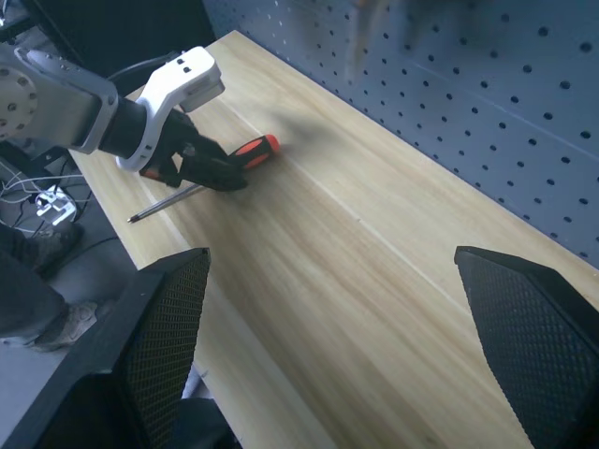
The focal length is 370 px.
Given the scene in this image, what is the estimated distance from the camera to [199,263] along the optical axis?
96 mm

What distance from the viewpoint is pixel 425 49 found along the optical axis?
279mm

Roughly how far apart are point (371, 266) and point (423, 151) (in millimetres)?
131

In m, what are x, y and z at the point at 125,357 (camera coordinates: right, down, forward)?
(-0.028, 0.022, 0.061)

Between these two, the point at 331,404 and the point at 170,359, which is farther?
the point at 331,404

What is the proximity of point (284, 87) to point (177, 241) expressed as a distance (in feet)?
0.772

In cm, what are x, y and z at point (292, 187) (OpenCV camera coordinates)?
(-0.4, -3.7, 37.1)

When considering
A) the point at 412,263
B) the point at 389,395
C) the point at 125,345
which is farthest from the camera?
the point at 412,263

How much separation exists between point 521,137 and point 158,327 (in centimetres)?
27.5

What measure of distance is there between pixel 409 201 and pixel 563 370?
0.280m

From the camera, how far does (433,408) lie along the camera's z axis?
250 mm

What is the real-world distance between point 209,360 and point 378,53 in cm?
29.9

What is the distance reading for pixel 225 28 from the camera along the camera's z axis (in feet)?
1.963

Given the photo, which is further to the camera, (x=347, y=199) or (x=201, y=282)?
(x=347, y=199)

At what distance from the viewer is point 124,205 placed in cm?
40.2

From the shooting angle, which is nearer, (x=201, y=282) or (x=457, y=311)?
(x=201, y=282)

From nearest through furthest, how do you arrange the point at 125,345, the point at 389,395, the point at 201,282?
the point at 125,345 → the point at 201,282 → the point at 389,395

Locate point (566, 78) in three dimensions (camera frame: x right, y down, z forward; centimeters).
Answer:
(15.5, -8.4, 20.8)

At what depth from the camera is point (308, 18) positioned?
38.8 cm

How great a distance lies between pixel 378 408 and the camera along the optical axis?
0.255m

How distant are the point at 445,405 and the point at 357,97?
11.91 inches

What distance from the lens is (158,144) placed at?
12.24 inches

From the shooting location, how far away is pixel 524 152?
0.262 m
